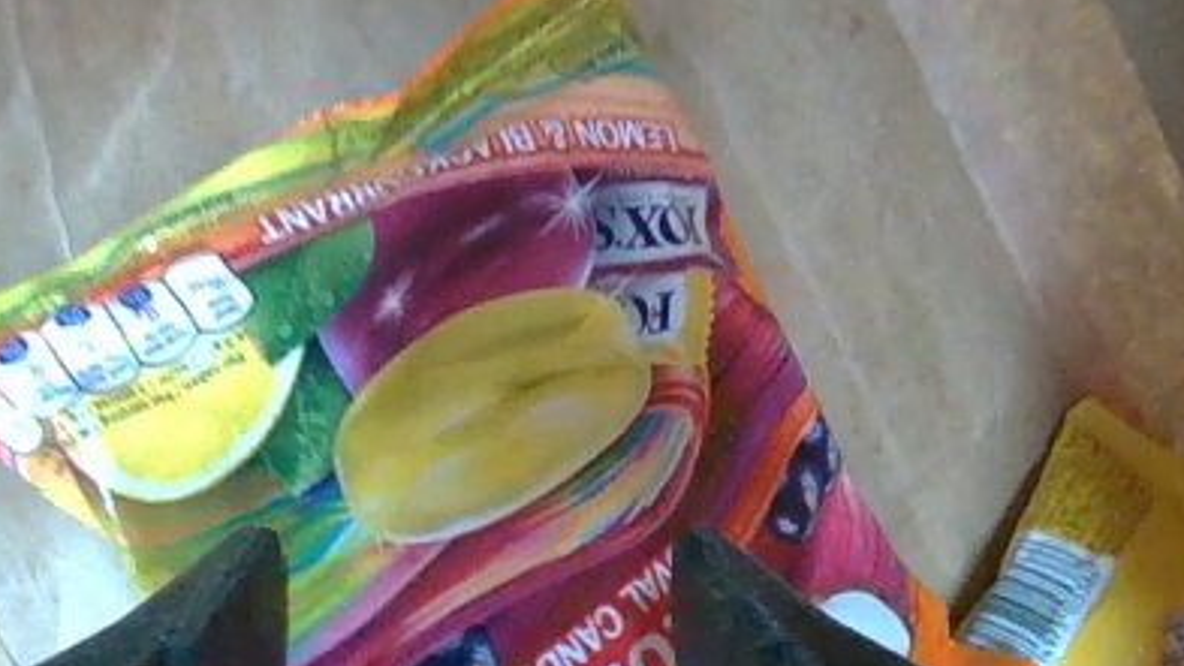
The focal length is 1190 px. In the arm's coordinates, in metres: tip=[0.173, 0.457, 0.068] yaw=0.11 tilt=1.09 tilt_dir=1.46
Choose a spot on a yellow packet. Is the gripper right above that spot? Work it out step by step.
Yellow packet: pixel (1128, 562)
Where the gripper would land: (355, 565)
Gap right in the image ≈ 0.150 m
Gap up in the image ≈ 0.001 m
Image right, in the arm's axes = (cos(yaw), sin(yaw)) = (cos(0.11), sin(0.11)) = (0.994, 0.110)
Image up, in the arm's axes = (-sin(yaw), cos(yaw)) = (-0.110, 0.994)
Move = gap right × image right + gap up × image up = 0.150 × (0.994, 0.110) + 0.001 × (-0.110, 0.994) = (0.149, 0.017) m
New position = tip + move = (0.173, 0.457) + (0.149, 0.017) = (0.322, 0.474) m
Length of the move = √(0.149² + 0.017²) = 0.150 m
Lined up (within 0.02 m)? 0.150 ≥ 0.02, so no
